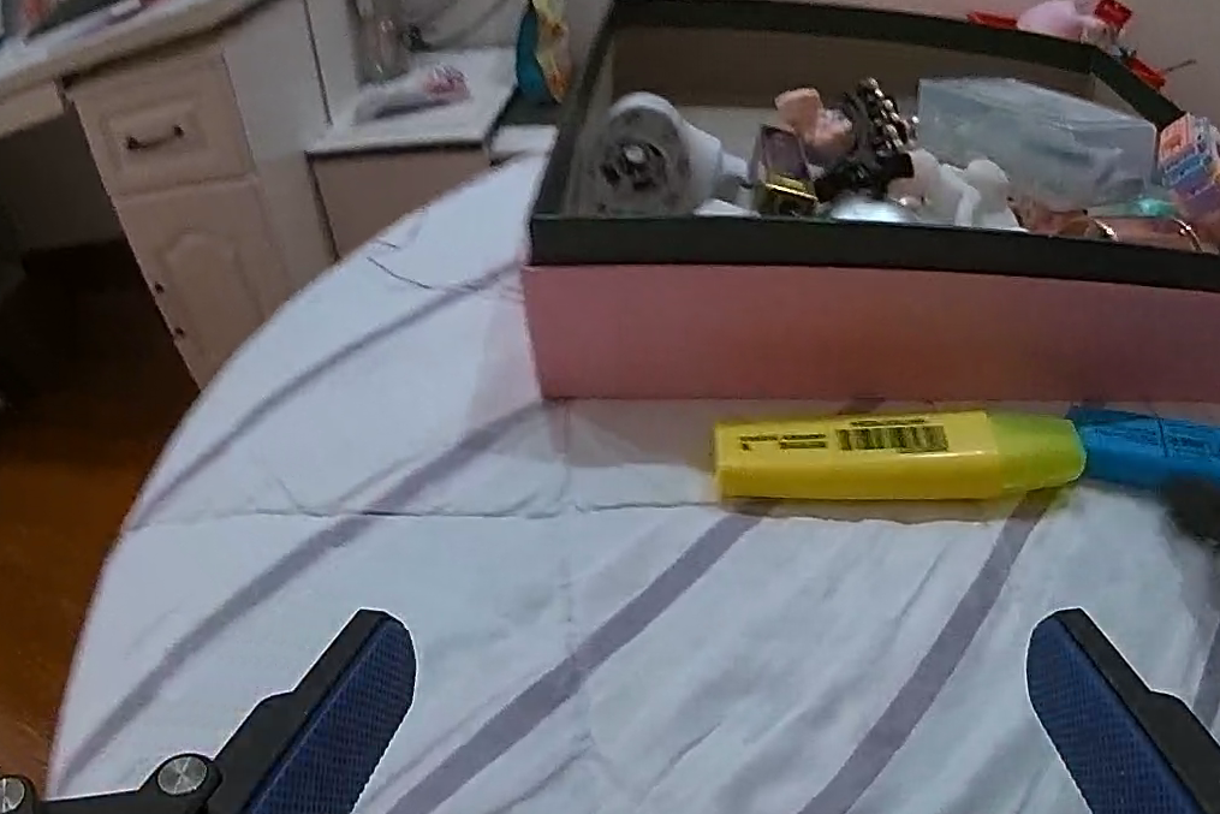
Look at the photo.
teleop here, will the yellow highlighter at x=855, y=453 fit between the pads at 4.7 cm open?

Yes

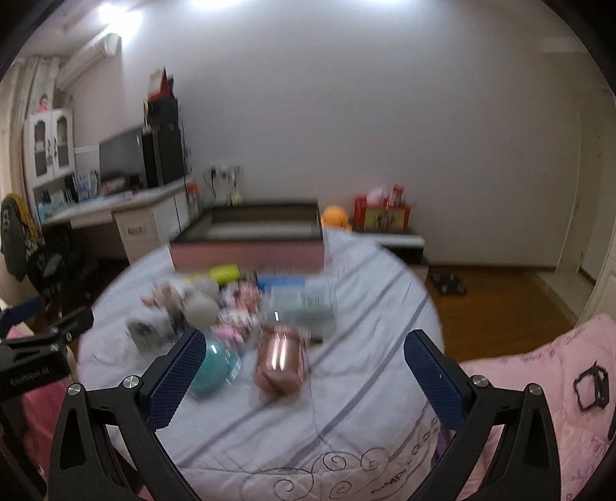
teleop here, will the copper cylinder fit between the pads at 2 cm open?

No

